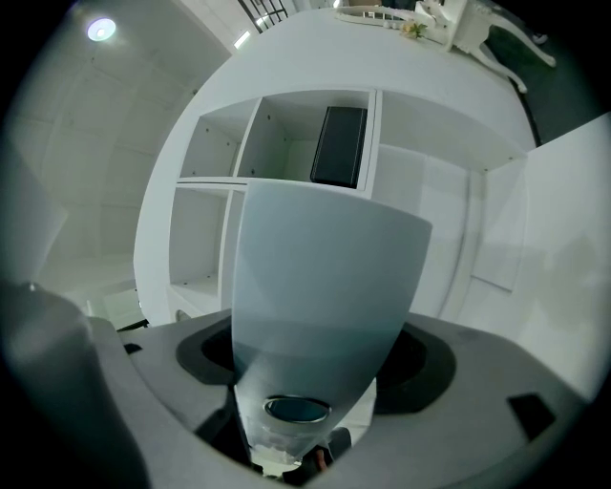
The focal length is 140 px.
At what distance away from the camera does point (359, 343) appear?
5.3 centimetres

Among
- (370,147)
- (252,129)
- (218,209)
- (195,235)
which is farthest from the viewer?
(218,209)

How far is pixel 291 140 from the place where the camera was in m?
0.53

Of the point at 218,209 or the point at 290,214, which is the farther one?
the point at 218,209

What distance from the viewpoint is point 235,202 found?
35.0 centimetres

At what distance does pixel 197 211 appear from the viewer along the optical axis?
20.69 inches

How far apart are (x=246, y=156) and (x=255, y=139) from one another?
0.06 meters

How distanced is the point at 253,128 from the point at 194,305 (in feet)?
1.94

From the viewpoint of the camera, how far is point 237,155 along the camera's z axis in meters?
0.61

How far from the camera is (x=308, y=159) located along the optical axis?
0.52 meters

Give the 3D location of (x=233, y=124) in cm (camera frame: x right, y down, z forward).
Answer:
(-29.6, -46.0, 44.4)

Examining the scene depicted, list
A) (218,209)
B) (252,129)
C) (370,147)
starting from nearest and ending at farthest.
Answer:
(370,147) < (252,129) < (218,209)

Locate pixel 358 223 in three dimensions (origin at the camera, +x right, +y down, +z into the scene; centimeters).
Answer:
(1.7, -0.6, 4.7)

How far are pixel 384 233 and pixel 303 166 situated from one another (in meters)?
0.56

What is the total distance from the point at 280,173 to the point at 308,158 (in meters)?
0.13

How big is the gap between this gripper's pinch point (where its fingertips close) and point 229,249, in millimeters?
335

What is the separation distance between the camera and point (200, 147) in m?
0.44

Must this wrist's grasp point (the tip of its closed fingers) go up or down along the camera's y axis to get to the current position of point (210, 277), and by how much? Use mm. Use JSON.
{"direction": "down", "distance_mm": 133}

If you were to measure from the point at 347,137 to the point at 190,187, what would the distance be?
490 mm

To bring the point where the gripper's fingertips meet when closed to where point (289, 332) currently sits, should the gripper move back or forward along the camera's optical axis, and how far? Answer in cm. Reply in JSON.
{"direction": "back", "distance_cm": 5.5}

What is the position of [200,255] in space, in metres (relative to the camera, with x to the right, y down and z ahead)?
(-0.508, 0.072, 0.584)

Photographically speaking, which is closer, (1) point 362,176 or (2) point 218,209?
(1) point 362,176

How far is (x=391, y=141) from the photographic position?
1.352 ft

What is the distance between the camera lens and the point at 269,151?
1.385 feet

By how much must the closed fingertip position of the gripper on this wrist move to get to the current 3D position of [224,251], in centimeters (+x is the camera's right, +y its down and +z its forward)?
(-21.4, -2.2, 24.5)

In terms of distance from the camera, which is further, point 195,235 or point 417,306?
point 195,235

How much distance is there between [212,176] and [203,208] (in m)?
0.15
